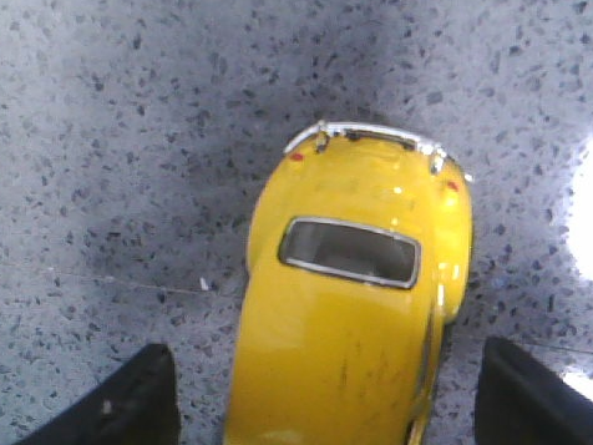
* **the yellow beetle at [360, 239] depth (inches):** 4
